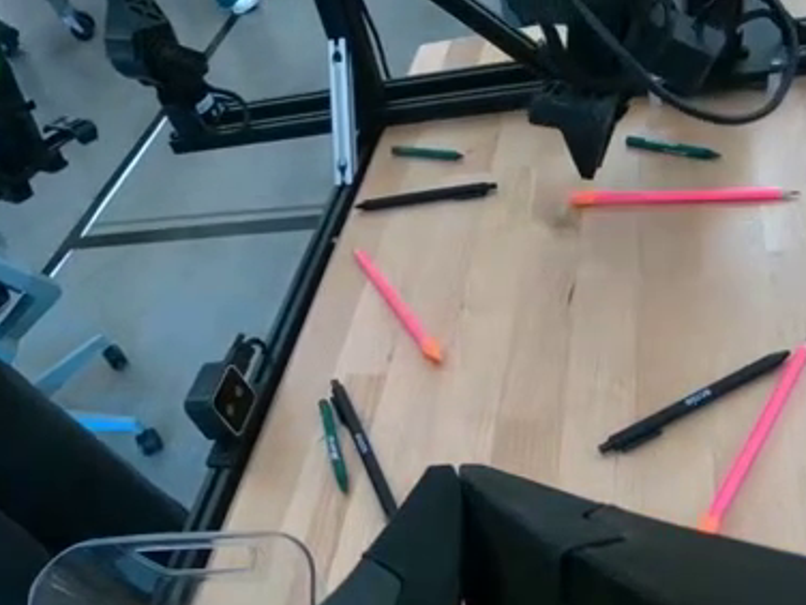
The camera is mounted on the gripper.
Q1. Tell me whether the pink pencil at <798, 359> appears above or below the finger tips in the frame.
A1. above

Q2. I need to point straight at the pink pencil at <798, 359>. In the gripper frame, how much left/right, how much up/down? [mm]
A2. right by 252, down by 97

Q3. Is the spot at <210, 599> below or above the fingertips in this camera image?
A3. below

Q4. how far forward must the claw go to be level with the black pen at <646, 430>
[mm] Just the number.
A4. 316

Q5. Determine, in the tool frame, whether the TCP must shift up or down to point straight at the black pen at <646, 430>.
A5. down

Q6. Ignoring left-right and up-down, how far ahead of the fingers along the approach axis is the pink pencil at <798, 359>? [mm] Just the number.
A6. 338

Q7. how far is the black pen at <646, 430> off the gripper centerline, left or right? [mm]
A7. right by 147

